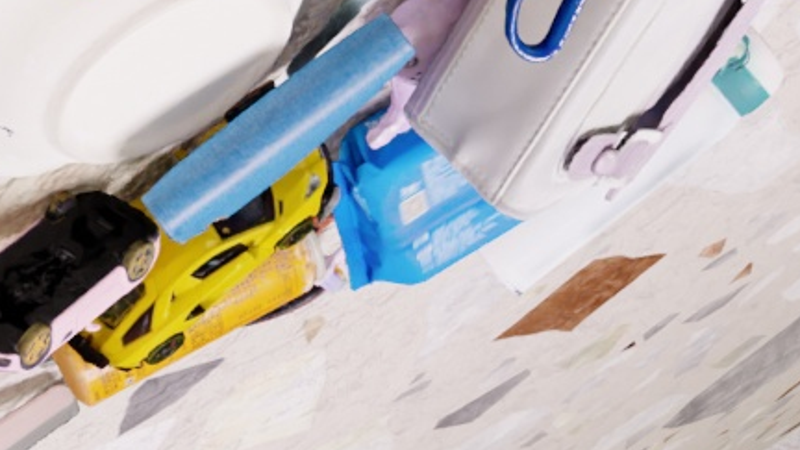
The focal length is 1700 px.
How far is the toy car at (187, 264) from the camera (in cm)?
81.8
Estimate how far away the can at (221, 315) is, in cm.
89.2
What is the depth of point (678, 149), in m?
1.060
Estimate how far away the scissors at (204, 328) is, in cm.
99.1
